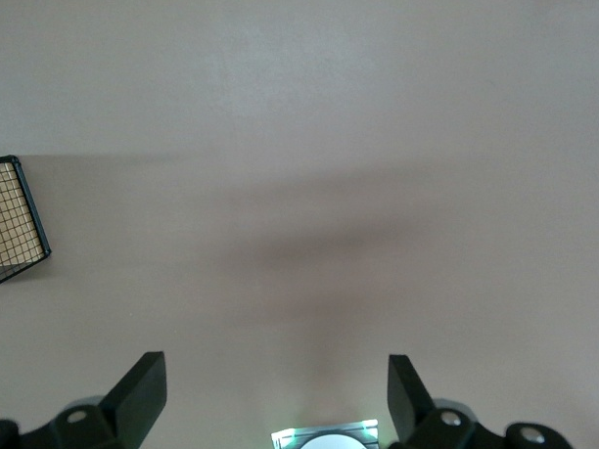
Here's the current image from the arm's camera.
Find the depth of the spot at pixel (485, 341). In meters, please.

The spot at pixel (485, 341) has a depth from the camera of 0.641m.

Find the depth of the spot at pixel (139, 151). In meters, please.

The spot at pixel (139, 151) has a depth from the camera of 0.553m.

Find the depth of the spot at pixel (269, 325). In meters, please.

The spot at pixel (269, 325) has a depth from the camera of 0.629m.

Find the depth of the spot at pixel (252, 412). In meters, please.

The spot at pixel (252, 412) has a depth from the camera of 0.677m.

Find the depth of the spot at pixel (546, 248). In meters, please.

The spot at pixel (546, 248) has a depth from the camera of 0.596m.

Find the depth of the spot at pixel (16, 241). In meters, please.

The spot at pixel (16, 241) has a depth from the camera of 0.537m.

